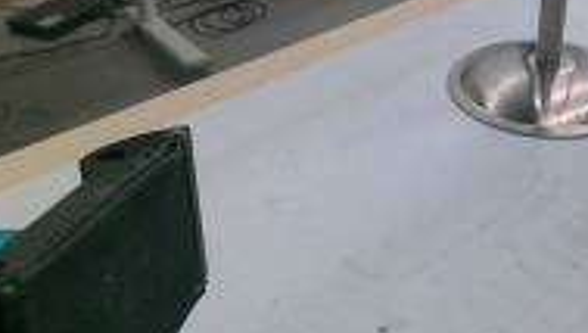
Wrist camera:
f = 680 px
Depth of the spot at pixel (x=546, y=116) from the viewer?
Depth: 44.9 centimetres.

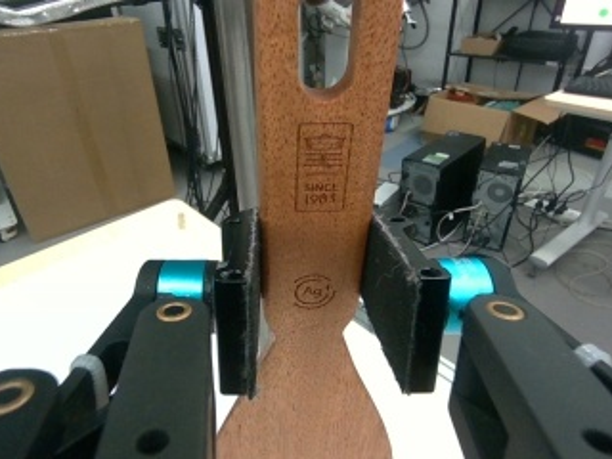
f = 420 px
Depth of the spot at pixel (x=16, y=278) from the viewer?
Depth: 62.5 centimetres.

